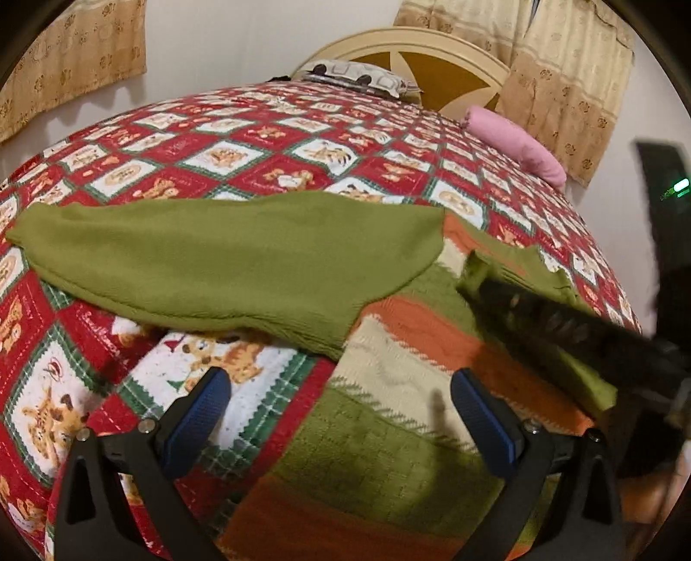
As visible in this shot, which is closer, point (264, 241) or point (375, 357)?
point (375, 357)

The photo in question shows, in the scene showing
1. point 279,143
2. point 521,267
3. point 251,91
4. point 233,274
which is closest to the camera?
point 233,274

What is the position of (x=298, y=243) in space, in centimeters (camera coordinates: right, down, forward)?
(-2.6, -3.4, 17.2)

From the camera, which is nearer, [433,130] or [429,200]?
[429,200]

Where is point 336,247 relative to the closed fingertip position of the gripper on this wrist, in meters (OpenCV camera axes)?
(-0.001, -0.067, 0.045)

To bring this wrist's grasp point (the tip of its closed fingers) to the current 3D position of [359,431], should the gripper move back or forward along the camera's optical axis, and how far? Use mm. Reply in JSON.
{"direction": "back", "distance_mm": 36}

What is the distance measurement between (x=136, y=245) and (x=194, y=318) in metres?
0.08

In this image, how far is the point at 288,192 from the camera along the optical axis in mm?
210

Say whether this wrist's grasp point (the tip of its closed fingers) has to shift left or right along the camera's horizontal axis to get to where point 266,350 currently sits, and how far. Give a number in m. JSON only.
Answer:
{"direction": "left", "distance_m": 0.034}

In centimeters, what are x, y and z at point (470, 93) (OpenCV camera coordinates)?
(76.4, -115.2, 104.3)

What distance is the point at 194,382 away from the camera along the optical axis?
0.340ft

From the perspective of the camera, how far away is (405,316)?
141 millimetres

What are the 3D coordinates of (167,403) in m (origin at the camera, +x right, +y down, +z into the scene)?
(-0.076, 0.049, 0.094)

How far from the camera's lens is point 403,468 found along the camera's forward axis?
0.09 m

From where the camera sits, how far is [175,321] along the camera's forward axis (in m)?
0.12

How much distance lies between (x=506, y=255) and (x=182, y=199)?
0.32 m

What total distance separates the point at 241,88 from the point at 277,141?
0.71m

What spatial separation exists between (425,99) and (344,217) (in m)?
1.56

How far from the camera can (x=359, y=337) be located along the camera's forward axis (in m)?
0.12

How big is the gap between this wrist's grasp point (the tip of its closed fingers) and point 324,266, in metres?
0.06

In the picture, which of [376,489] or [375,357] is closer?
[376,489]

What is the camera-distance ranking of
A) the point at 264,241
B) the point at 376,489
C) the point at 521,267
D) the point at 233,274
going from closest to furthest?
the point at 376,489, the point at 233,274, the point at 264,241, the point at 521,267

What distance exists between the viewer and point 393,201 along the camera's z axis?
0.815 feet

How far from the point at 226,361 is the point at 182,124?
1.495ft

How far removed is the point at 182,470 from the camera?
5.8cm

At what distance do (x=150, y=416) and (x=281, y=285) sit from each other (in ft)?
0.32

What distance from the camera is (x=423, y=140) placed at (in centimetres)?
51.8
